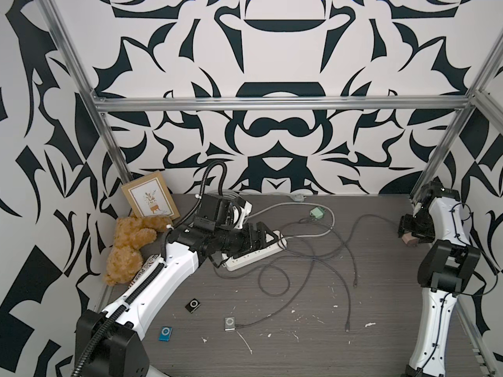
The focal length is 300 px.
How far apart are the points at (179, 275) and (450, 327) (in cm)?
61.9
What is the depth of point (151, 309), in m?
0.471
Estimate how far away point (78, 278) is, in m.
0.897
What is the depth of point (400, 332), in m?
0.875
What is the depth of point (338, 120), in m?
1.005
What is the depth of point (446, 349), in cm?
67.4
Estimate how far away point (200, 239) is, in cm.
56.9
